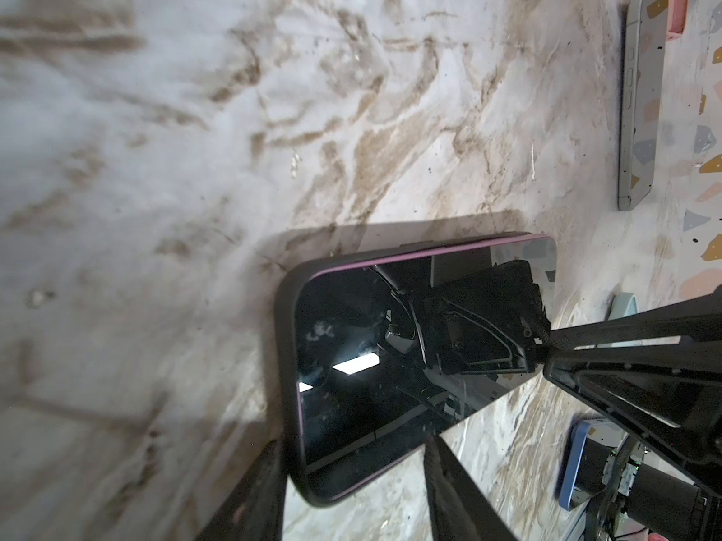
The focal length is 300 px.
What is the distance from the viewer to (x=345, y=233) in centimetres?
10.3

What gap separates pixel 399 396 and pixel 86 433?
0.285ft

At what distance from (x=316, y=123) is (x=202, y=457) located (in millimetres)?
95

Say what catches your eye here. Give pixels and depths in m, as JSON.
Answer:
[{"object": "phone", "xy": [396, 375], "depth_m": 0.107}, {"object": "case", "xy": [286, 366], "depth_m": 0.086}]

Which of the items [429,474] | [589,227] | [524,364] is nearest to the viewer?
[429,474]

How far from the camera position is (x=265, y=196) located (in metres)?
0.085

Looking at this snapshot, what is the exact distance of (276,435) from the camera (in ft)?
0.307

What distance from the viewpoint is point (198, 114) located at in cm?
7.4

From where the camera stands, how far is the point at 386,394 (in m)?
0.105

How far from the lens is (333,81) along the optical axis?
95 millimetres

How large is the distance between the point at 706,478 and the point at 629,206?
20.8cm

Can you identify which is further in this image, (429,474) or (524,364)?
(524,364)

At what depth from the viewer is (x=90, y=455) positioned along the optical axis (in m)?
0.066

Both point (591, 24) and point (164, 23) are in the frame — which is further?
point (591, 24)

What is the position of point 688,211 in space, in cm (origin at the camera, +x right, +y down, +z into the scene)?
(53.5, -9.0, 51.2)

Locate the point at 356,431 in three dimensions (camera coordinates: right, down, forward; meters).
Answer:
(-0.001, 0.050, 0.098)

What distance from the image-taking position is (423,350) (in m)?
0.115
